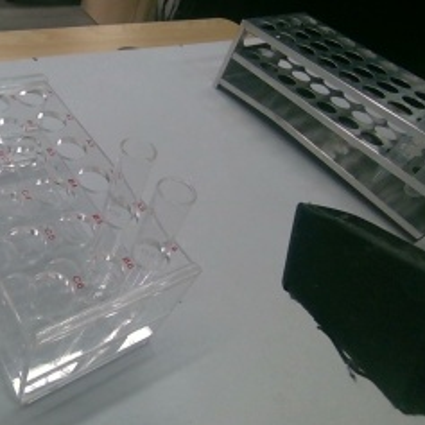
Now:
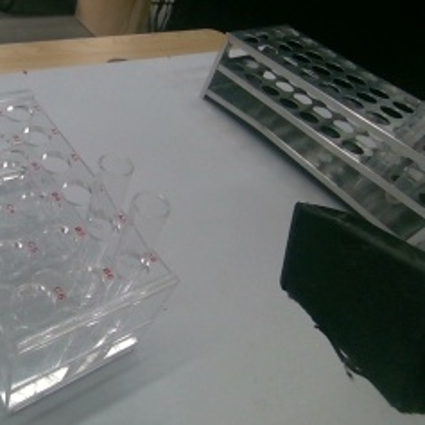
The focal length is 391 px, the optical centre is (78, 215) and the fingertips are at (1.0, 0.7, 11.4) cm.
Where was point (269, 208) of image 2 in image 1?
[284, 200]
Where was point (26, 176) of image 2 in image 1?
[38, 163]
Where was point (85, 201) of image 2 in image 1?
[103, 188]
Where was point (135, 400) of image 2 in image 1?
[150, 394]
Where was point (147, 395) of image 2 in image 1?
[163, 388]
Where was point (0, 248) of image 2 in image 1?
[15, 235]
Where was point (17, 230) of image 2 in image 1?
[32, 217]
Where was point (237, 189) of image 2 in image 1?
[252, 180]
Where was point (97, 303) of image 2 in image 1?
[116, 294]
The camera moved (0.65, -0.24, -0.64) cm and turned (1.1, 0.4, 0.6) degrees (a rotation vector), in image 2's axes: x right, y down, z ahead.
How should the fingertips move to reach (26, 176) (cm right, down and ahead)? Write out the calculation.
In image 1: (38, 163)
Lens distortion: small
Without the rotation = (38, 163) rotated by (-1.1, -0.4, -0.6) degrees = (35, 171)
Shift in x = 35 − 26 = 9 px, too small to triangulate
Estimated depth ≈ 20.1 cm
Right of the camera = (x − centre x) × depth / focal length = (26 − 78) × 20.1 / 391 = -2.7 cm
Down from the camera = (y − centre y) × depth / focal length = (176 − 215) × 20.1 / 391 = -2.0 cm
Offset = (right, down, depth) − fingertips = (-2.7, -2.0, 20.1) − (1.0, 0.7, 11.4) = (-3.7, -2.7, 8.7) cm
Between the fingers? no
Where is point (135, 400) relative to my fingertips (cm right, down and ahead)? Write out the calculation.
In image 1: (150, 394)
Lens distortion: small
Without the rotation = (150, 394) rotated by (-1.1, -0.4, -0.6) degrees = (150, 402)
Shift in x = 150 − 135 = 15 px
Pixels from centre = 150 − 78 = 72 px
Depth = (focal length × move right − pixels from centre × move ahead) / shift = (391 × 0.65 − 72 × (-0.64)) / 15 = (254.15 − (-46.08)) / 15 = 300.23 / 15 = 20.0 cm
Right of the camera = (x − centre x) × depth / focal length = (135 − 78) × 20.0 / 391 = 2.9 cm
Down from the camera = (y − centre y) × depth / focal length = (400 − 215) × 20.0 / 391 = 9.5 cm
Offset = (right, down, depth) − fingertips = (2.9, 9.5, 20.0) − (1.0, 0.7, 11.4) = (1.9, 8.8, 8.6) cm
Between the fingers? no
